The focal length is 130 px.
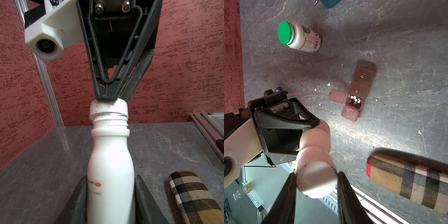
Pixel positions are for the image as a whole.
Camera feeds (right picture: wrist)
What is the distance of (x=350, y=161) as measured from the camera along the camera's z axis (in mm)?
358

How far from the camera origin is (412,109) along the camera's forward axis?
270mm

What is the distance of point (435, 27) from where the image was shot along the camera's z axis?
0.763 ft

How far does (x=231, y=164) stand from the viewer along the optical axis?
0.406 feet

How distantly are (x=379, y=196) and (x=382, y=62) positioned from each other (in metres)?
0.30

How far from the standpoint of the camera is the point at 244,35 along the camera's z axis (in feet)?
1.63

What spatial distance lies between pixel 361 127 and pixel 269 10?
476mm

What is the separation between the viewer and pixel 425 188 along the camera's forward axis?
0.25m

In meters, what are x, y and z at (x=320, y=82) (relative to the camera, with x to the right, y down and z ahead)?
(-0.046, -0.079, 0.355)

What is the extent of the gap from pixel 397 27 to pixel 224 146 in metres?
0.33

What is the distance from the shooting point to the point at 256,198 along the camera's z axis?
2.418 feet

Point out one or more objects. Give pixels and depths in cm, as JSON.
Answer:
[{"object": "containers", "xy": [360, 91], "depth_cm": 28.4}, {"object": "table", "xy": [428, 58], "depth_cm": 24.4}]

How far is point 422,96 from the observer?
25.9 cm

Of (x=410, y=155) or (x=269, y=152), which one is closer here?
(x=269, y=152)

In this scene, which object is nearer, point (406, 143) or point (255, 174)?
point (406, 143)

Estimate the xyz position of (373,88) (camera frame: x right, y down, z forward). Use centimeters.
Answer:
(7.9, -4.9, 29.4)

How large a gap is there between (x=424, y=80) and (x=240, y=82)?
0.78m

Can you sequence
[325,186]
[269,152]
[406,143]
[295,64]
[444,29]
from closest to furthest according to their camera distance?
[325,186], [269,152], [444,29], [406,143], [295,64]
